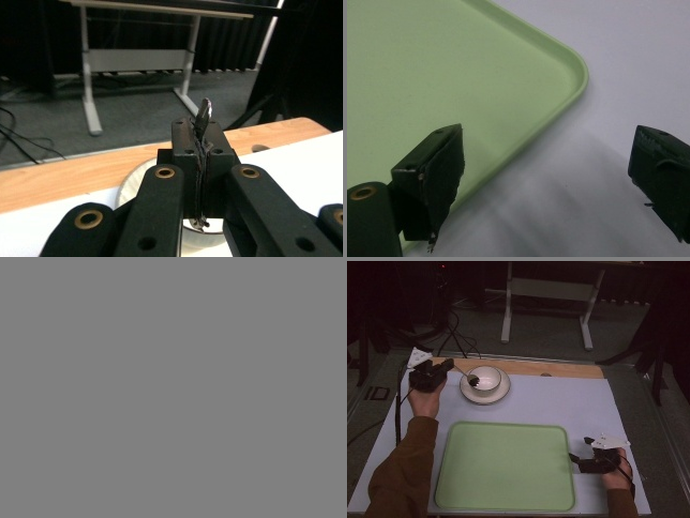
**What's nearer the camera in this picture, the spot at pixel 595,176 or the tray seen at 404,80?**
That's the spot at pixel 595,176.

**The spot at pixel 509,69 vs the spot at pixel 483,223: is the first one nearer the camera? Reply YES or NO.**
NO

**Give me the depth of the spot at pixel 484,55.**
Roughly 7.3 inches.

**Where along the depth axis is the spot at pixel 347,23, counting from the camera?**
That's 8.1 inches.

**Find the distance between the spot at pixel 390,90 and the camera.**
Roughly 6.5 inches from the viewpoint.

